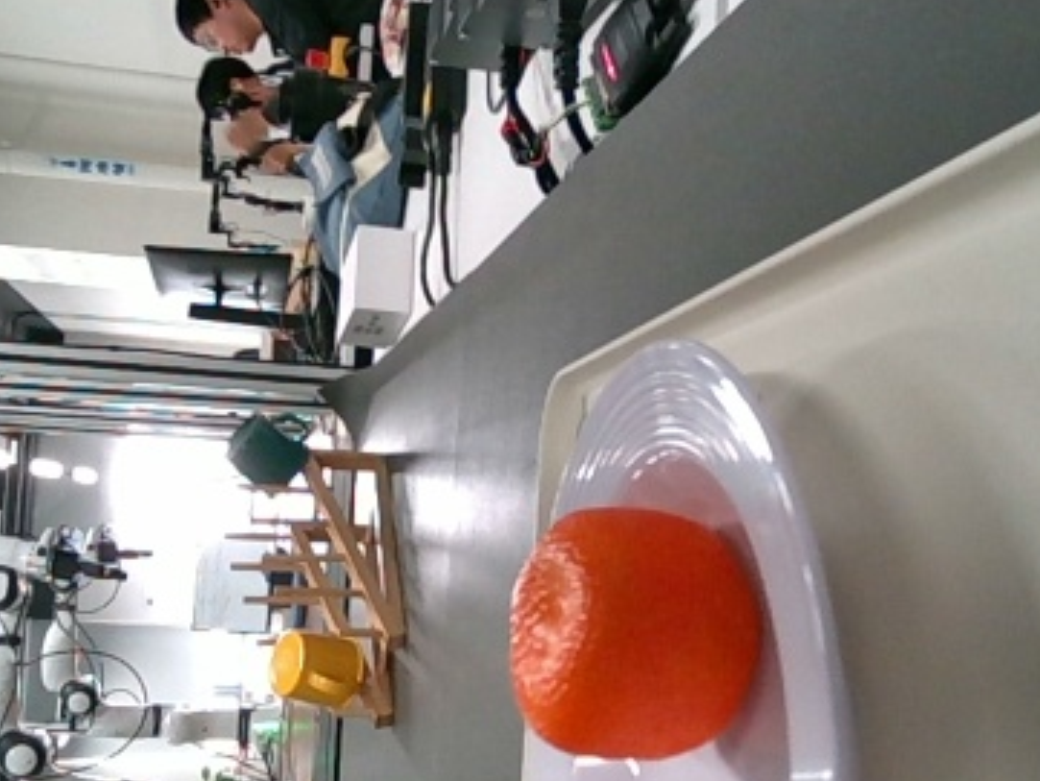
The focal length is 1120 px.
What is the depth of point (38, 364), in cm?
146.9
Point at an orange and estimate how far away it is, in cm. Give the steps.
Location: (635, 603)
Endpoints: (636, 508), (636, 756)
Span in pixels = 756 - 508 = 248 px
True span ~ 6.5 cm
Distance from the camera = focal length * true span / span in pixels = 1120 * 6.5 / 248 = 29.4 cm
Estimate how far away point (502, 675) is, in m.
0.614
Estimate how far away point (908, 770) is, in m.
0.231
